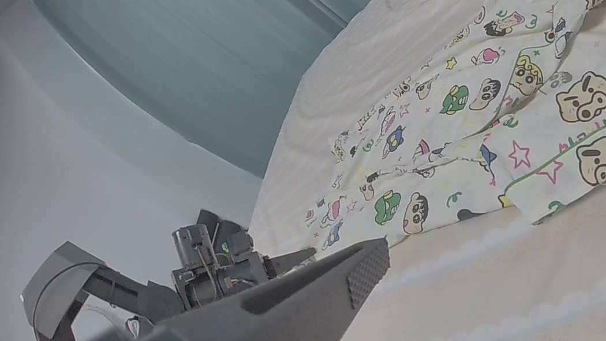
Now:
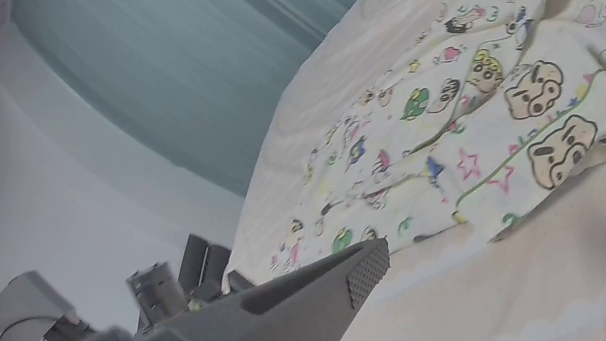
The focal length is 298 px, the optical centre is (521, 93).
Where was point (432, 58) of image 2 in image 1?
[470, 57]
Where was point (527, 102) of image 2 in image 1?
[576, 107]
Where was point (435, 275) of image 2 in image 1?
[480, 255]
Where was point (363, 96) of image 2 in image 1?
[398, 88]
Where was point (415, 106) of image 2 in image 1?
[454, 101]
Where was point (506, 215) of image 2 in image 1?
[552, 203]
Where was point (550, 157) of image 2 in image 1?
[596, 159]
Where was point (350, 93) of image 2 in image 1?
[380, 83]
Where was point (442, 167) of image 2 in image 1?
[496, 155]
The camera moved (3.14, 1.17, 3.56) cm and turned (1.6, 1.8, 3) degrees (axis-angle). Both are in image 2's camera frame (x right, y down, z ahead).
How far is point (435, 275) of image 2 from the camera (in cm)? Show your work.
In image 1: (480, 255)
Lens distortion: too large to triangulate
Depth ≈ 20.9 cm
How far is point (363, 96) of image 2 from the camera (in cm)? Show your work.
In image 1: (398, 88)
Lens distortion: too large to triangulate
Depth ≈ 46.5 cm
